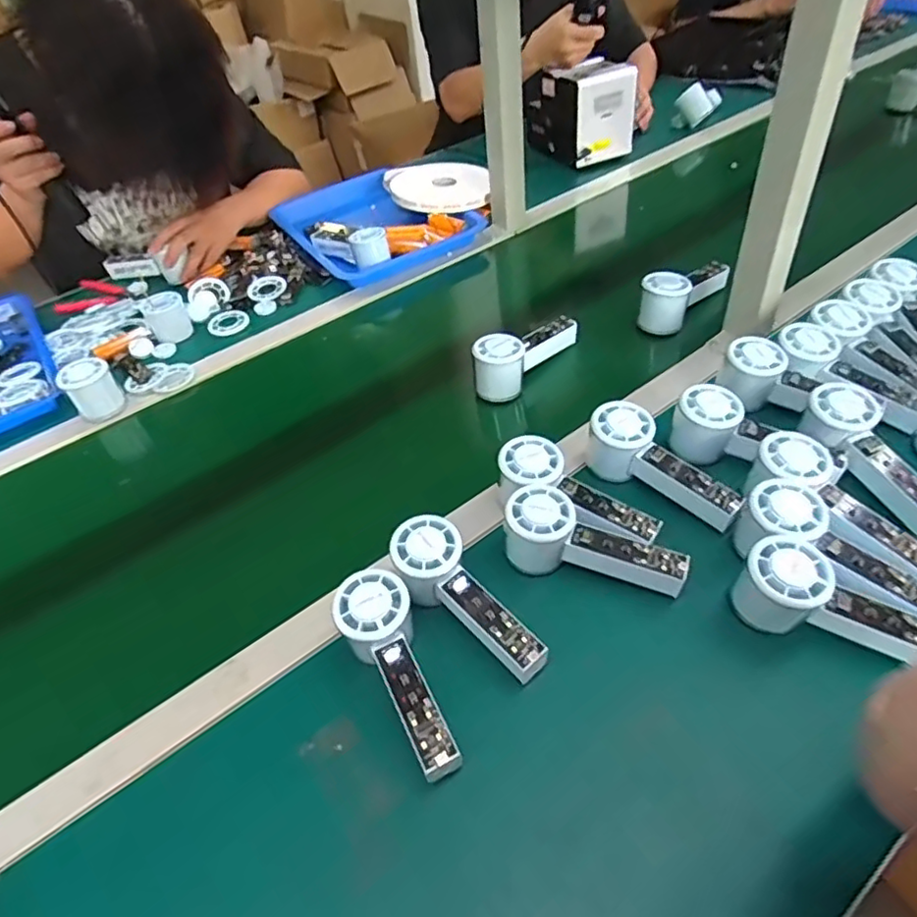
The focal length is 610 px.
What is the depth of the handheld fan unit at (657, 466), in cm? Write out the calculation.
Endpoints: (589, 429), (743, 499)
Real size ≈ 15.6 cm
Size in pixels = √((743 − 589)² + (499 − 429)²) = 169 px
Distance from the camera = focal length × real size ÷ size in pixels = 610 × 15.6 ÷ 169 = 56.3 cm
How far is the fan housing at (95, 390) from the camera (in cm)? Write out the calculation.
Endpoints: (74, 361), (109, 420)
Real size ≈ 8.5 cm
Size in pixels = √((109 − 74)² + (420 − 361)²) = 69 px
Distance from the camera = focal length × real size ÷ size in pixels = 610 × 8.5 ÷ 69 = 75.1 cm
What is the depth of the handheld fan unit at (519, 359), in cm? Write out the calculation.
Endpoints: (473, 366), (577, 340)
Real size ≈ 12.6 cm
Size in pixels = √((577 − 473)² + (366 − 340)²) = 107 px
Distance from the camera = focal length × real size ÷ size in pixels = 610 × 12.6 ÷ 107 = 71.8 cm
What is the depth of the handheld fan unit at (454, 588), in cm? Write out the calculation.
Endpoints: (403, 522), (525, 684)
Real size ≈ 16.3 cm
Size in pixels = √((525 − 403)² + (684 − 522)²) = 203 px
Distance from the camera = focal length × real size ÷ size in pixels = 610 × 16.3 ÷ 203 = 49.0 cm
